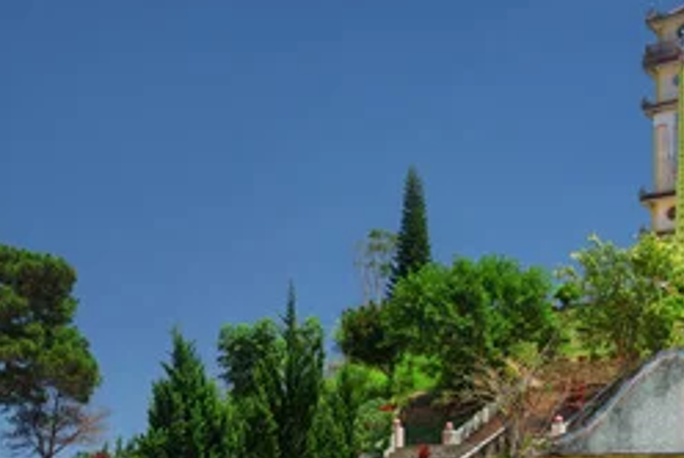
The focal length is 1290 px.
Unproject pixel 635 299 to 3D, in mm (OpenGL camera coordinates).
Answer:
(8059, -1939, -35132)

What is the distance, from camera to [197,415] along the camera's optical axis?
30577mm

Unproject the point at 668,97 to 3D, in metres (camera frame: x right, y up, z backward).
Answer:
(16.78, 6.68, -66.41)

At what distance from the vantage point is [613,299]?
35.3 meters

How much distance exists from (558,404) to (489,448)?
426 centimetres

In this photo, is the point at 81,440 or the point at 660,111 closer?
the point at 81,440

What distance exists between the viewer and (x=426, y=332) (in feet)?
132

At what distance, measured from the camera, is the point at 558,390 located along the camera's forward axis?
1441 inches

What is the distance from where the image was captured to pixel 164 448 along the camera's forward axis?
30.4m

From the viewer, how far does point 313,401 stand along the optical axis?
2618 centimetres

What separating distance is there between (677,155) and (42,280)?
117 ft

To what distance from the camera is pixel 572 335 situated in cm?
4379

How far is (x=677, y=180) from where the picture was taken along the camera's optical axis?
64.5 meters

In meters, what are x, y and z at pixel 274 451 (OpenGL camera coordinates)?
(-1.37, -4.50, -25.81)

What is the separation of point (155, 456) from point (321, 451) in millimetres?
6005

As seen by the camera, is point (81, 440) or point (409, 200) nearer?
point (81, 440)

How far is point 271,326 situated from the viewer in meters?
48.5

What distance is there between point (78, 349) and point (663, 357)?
92.0 feet

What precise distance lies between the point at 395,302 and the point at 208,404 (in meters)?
14.7

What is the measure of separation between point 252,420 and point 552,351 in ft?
53.4

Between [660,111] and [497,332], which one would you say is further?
[660,111]
